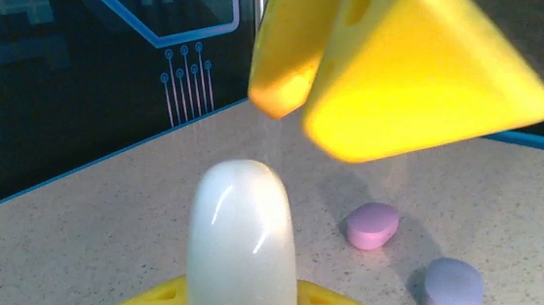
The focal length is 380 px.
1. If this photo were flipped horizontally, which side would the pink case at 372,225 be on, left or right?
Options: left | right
left
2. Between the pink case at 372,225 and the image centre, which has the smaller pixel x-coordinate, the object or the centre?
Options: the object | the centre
the centre
